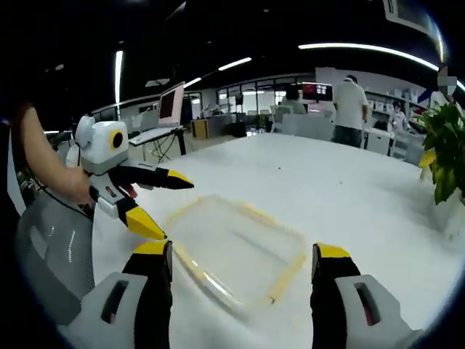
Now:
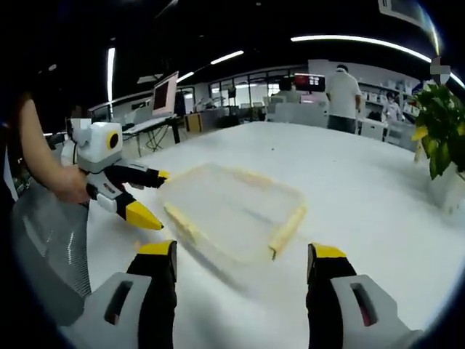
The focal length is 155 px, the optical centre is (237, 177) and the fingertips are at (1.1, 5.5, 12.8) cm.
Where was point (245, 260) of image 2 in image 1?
[247, 304]
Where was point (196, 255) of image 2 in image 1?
[201, 287]
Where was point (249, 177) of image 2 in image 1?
[253, 213]
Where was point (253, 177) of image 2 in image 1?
[257, 214]
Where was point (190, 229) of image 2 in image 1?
[197, 273]
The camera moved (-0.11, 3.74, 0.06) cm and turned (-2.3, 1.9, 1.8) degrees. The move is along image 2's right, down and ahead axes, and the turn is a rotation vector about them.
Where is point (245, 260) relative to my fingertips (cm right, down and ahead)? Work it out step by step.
Same point in image 1: (247, 304)
Lens distortion: too large to triangulate
Depth: about 16.5 cm
Right of the camera: about 0.9 cm
Down from the camera: about 9.9 cm
Offset = (right, down, depth) - fingertips = (0.9, 9.9, 16.5) - (1.1, 5.5, 12.8) = (-0.2, 4.4, 3.7) cm
Between the fingers? no
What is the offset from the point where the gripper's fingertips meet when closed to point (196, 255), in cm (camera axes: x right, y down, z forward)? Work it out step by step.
Same point in image 1: (201, 287)
Lens distortion: too large to triangulate
Depth: about 17.6 cm
Right of the camera: about -5.3 cm
Down from the camera: about 10.1 cm
Offset = (right, down, depth) - fingertips = (-5.3, 10.1, 17.6) - (1.1, 5.5, 12.8) = (-6.4, 4.6, 4.8) cm
Between the fingers? no
